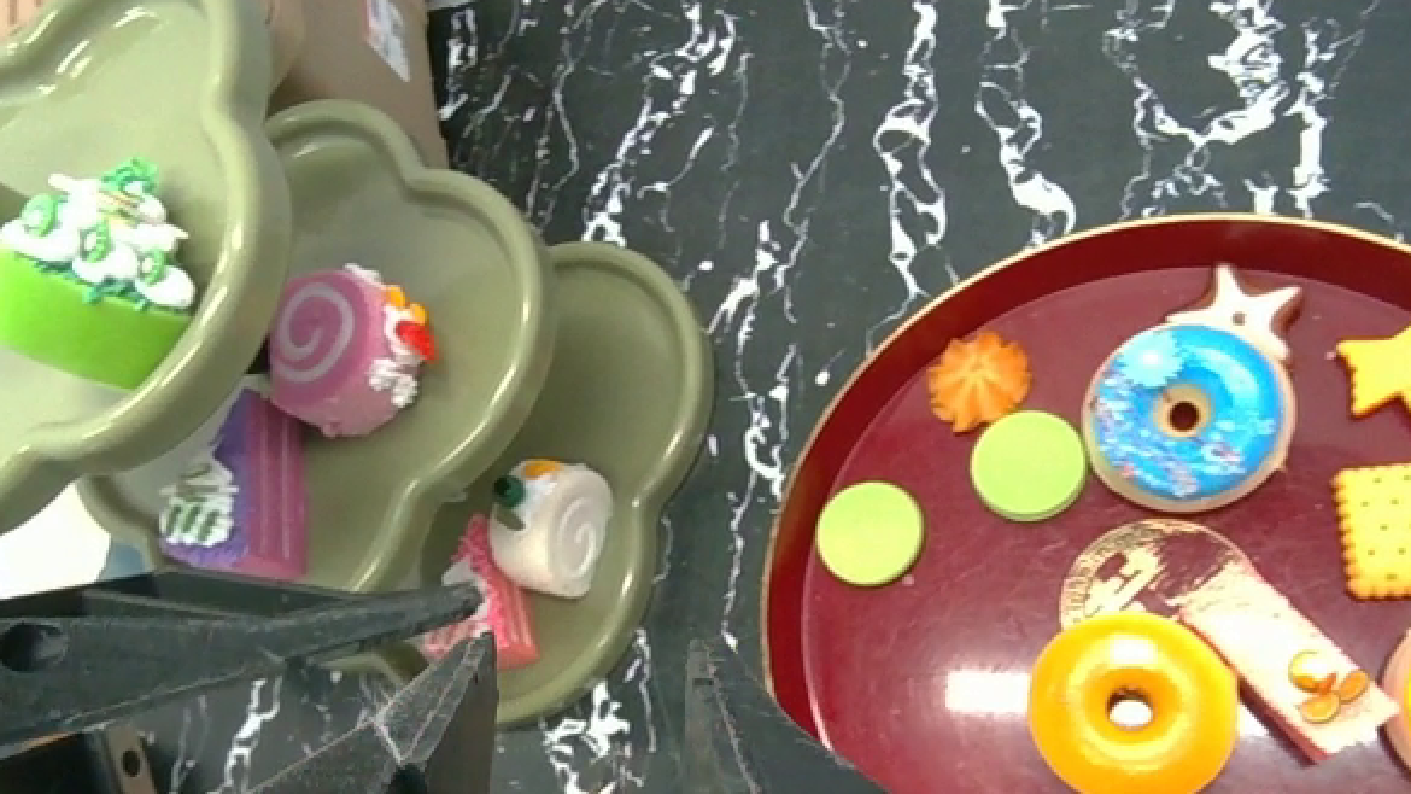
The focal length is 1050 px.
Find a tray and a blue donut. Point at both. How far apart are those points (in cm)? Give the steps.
Tray: pixel (900, 662), depth ~ 42.9 cm
Blue donut: pixel (1192, 397), depth ~ 38.4 cm
Difference in the image plane ~ 14.2 cm
Depth difference = 42.9 - 38.4 = 4.5 cm
Total distance = sqrt(difference in the image plane**2 + depth difference**2) = sqrt(14.2**2 + 4.5**2) = 14.9 cm
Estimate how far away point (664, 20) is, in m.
0.572
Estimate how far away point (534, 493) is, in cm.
46.7
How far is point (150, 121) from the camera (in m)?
0.333
